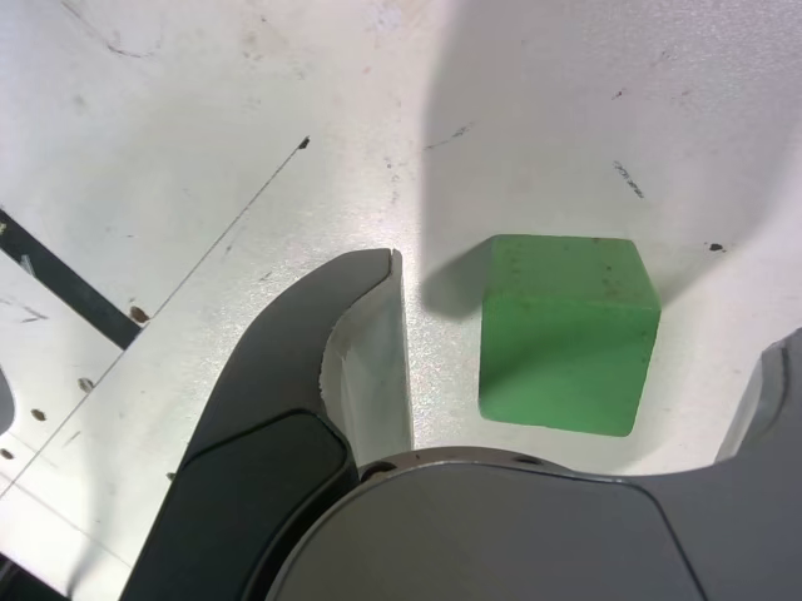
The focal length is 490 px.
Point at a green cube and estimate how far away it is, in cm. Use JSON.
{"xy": [567, 334], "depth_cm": 11.1}
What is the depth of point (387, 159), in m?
0.147
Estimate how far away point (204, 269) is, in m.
0.184
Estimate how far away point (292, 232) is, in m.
0.167
